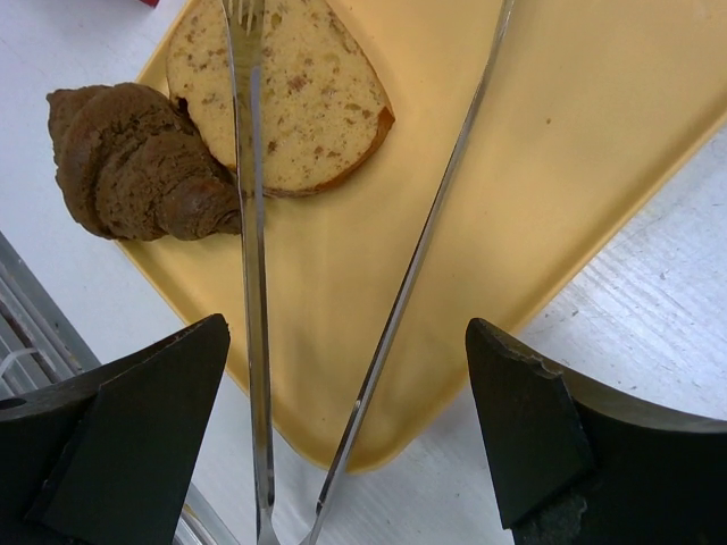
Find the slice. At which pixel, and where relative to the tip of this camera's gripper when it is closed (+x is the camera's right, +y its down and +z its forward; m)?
[301,95], offset (-0.020, -0.094, 0.037)

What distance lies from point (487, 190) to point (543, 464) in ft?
0.405

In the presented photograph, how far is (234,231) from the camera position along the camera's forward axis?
0.199 metres

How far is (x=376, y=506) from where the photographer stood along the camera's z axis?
7.90 inches

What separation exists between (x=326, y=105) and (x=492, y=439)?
141 mm

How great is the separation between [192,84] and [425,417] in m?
0.181

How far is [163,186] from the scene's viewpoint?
18.6 centimetres

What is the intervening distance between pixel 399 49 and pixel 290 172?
7.5 cm

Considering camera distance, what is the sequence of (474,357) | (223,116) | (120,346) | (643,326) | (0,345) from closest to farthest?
(474,357) < (643,326) < (223,116) < (120,346) < (0,345)

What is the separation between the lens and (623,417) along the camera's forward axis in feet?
0.229

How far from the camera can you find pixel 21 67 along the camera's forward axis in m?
0.276

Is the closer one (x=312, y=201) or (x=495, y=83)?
(x=495, y=83)

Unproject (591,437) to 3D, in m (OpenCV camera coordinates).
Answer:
(0.036, 0.025, 0.070)

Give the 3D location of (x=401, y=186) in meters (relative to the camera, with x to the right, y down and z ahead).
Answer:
(0.017, -0.041, 0.197)

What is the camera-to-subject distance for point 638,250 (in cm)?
17.0

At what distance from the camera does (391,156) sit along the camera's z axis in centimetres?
19.8

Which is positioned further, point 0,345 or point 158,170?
point 0,345

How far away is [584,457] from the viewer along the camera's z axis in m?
0.071
